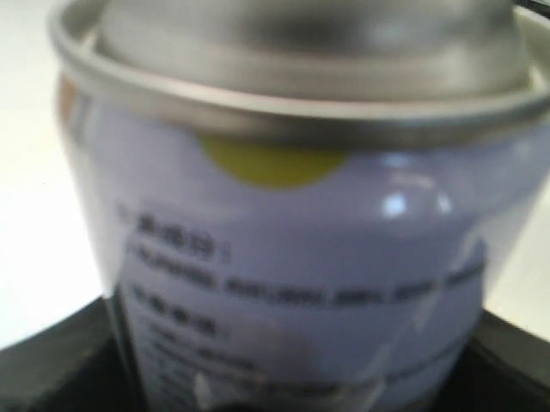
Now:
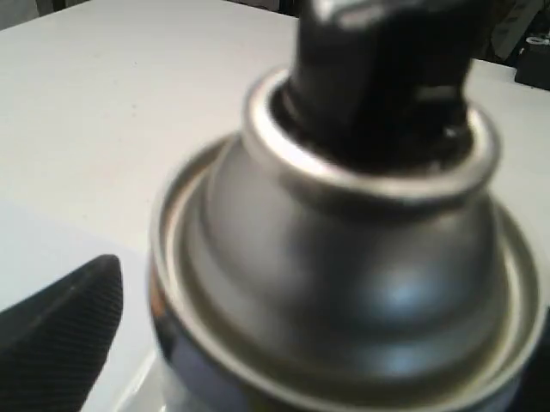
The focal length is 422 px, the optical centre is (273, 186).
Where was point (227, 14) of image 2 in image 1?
out of view
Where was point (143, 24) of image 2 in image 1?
out of view
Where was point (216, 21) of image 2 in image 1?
out of view
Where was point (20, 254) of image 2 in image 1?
out of view
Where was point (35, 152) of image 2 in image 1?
out of view
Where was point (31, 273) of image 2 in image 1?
out of view
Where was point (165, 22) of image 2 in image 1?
out of view
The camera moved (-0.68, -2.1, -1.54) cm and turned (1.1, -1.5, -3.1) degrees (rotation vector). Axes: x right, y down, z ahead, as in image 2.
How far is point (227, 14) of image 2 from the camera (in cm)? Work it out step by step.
Match in image 1: out of view, so can't triangulate
Depth by eye ≈ 51.5 cm
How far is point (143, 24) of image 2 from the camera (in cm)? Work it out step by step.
Match in image 1: out of view, so can't triangulate
Depth by eye ≈ 46.3 cm
